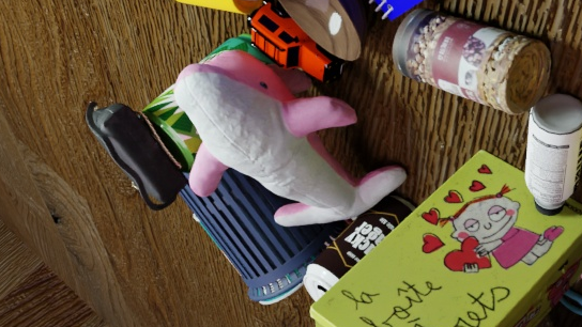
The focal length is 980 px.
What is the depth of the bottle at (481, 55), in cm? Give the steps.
Edge pixels: (396, 31), (548, 84)
True size ≈ 11.9 cm
Apparent size = √((548 - 396)² + (84 - 31)²) = 161 px
Depth = focal length × true size / apparent size = 980 × 11.9 / 161 = 72.4 cm
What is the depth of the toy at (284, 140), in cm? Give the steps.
Edge pixels: (174, 95), (406, 178)
True size ≈ 24.0 cm
Apparent size = √((406 - 174)² + (178 - 95)²) = 246 px
Depth = focal length × true size / apparent size = 980 × 24.0 / 246 = 95.6 cm
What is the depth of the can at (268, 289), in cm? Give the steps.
Edge pixels: (192, 218), (305, 269)
True size ≈ 16.0 cm
Apparent size = √((305 - 192)² + (269 - 218)²) = 124 px
Depth = focal length × true size / apparent size = 980 × 16.0 / 124 = 126.5 cm
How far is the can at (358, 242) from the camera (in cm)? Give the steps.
Edge pixels: (304, 288), (402, 198)
True size ≈ 13.7 cm
Apparent size = √((402 - 304)² + (288 - 198)²) = 133 px
Depth = focal length × true size / apparent size = 980 × 13.7 / 133 = 100.9 cm
